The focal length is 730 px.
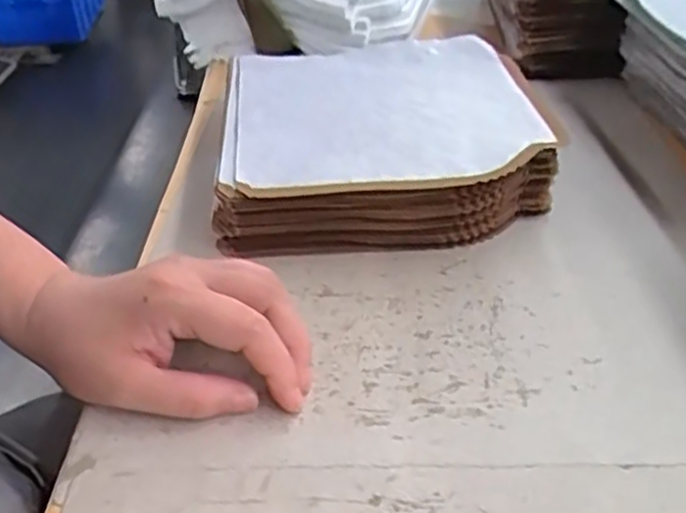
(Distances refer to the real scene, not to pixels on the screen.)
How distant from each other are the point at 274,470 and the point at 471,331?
13.7cm

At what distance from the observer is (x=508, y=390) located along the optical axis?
0.355m

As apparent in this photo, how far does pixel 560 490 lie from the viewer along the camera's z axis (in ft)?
0.999

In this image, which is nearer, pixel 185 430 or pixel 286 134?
pixel 185 430

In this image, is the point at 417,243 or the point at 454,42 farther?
the point at 454,42

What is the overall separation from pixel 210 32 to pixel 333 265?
1.172 ft

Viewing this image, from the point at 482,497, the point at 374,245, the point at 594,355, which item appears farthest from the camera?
the point at 374,245

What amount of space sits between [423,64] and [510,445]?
35.6cm

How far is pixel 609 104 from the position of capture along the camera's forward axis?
2.392 feet

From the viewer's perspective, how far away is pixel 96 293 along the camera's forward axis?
340mm

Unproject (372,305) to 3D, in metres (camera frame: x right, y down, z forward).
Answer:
(0.017, 0.028, 0.407)

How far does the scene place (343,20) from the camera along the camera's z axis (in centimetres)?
65.6

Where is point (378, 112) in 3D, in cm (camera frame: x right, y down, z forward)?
(2.6, -10.4, 52.5)

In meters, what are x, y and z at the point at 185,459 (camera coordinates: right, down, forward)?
(-0.069, 0.089, 0.319)

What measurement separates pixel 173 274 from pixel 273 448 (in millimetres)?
92

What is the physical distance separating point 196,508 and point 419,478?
94 mm

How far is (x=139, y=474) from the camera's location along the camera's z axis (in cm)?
31.3

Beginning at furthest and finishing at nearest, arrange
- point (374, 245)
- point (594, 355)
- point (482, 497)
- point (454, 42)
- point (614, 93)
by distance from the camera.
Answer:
1. point (614, 93)
2. point (454, 42)
3. point (374, 245)
4. point (594, 355)
5. point (482, 497)

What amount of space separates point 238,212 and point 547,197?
0.680 feet

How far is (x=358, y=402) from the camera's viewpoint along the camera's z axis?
0.350 m

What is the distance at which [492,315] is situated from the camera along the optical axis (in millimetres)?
403

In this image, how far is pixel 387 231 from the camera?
0.453 m

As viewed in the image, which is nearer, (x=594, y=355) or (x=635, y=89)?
(x=594, y=355)
